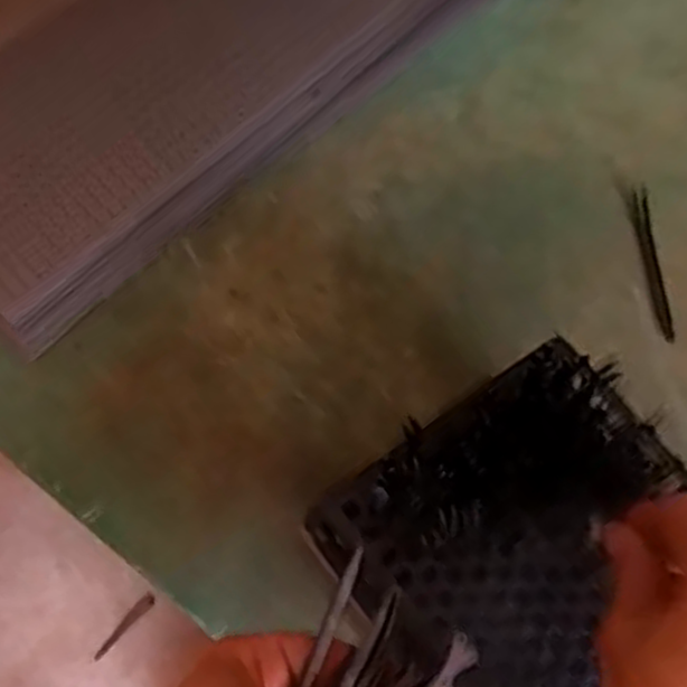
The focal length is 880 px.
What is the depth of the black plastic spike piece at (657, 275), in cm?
50.4
